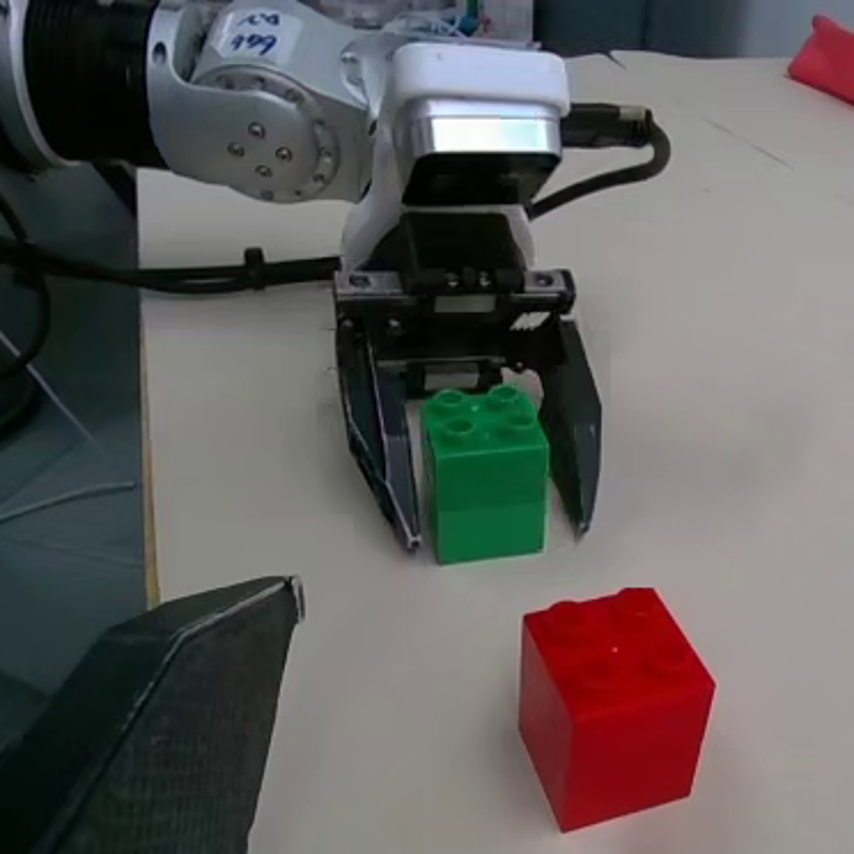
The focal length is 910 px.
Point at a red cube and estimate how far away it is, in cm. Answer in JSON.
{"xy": [618, 705], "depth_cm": 17.5}
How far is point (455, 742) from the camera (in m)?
0.21
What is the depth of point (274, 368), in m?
0.34
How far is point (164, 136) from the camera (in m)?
0.31
